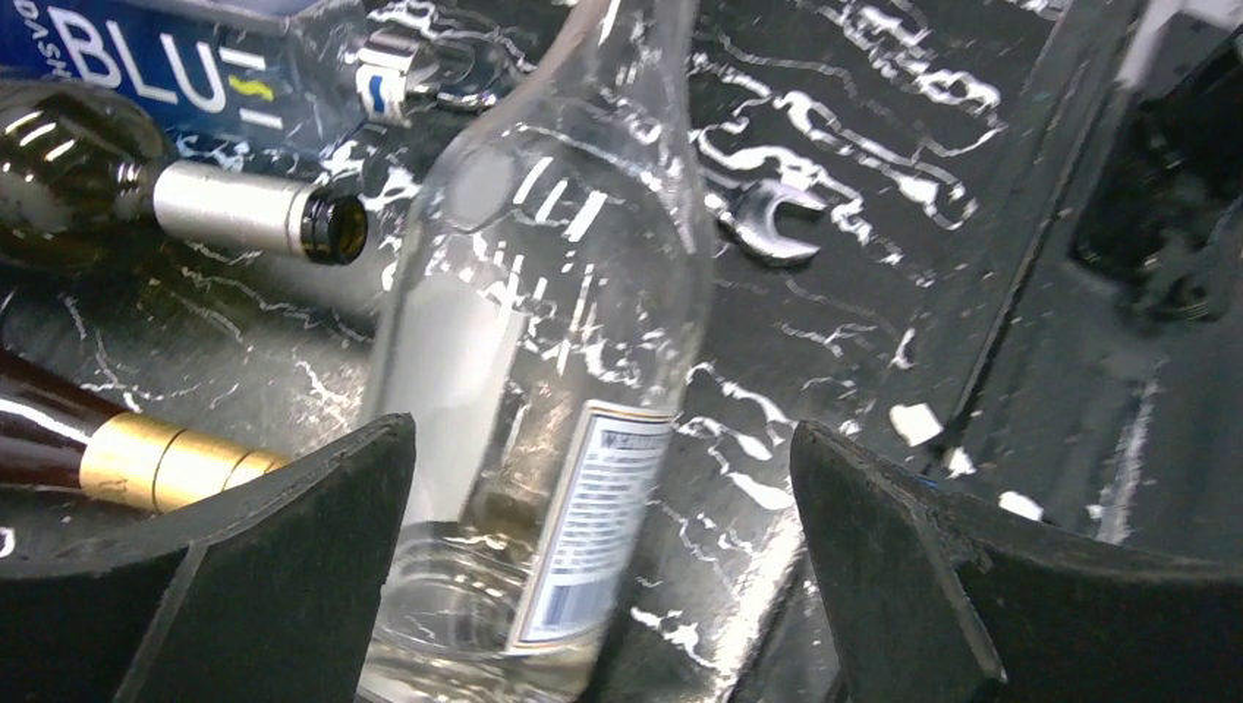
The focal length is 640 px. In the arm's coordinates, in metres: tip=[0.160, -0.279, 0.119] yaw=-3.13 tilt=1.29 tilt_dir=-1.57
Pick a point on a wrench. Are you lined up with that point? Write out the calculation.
Wrench: pixel (739, 201)
Going straight down, the gripper lands at: (595, 515)
Offset right in the image ≈ 0.068 m
Offset up in the image ≈ 0.147 m
Image right, in the arm's axes = (cos(yaw), sin(yaw)) = (cos(-3.13), sin(-3.13)) = (-1.000, -0.012)
Image up, in the arm's axes = (-sin(yaw), cos(yaw)) = (0.012, -1.000)
Move = offset right × image right + offset up × image up = 0.068 × (-1.000, -0.012) + 0.147 × (0.012, -1.000) = (-0.066, -0.148) m
Target = tip + move = (0.160, -0.279) + (-0.066, -0.148) = (0.094, -0.427) m
Distance to move = √((-0.066)² + (-0.148)²) = 0.162 m
Lined up (within 0.02 m)? 0.162 ≥ 0.02, so no
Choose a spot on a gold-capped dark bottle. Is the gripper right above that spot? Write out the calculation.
Gold-capped dark bottle: pixel (79, 445)
Going straight down, the gripper lands at: (595, 515)
Offset right in the image ≈ -0.168 m
Offset up in the image ≈ 0.012 m
Image right, in the arm's axes = (cos(yaw), sin(yaw)) = (cos(-3.13), sin(-3.13)) = (-1.000, -0.012)
Image up, in the arm's axes = (-sin(yaw), cos(yaw)) = (0.012, -1.000)
Move = offset right × image right + offset up × image up = -0.168 × (-1.000, -0.012) + 0.012 × (0.012, -1.000) = (0.168, -0.010) m
Target = tip + move = (0.160, -0.279) + (0.168, -0.010) = (0.328, -0.289) m
Distance to move = √(0.168² + (-0.010)²) = 0.168 m
Lined up (within 0.02 m)? 0.168 ≥ 0.02, so no
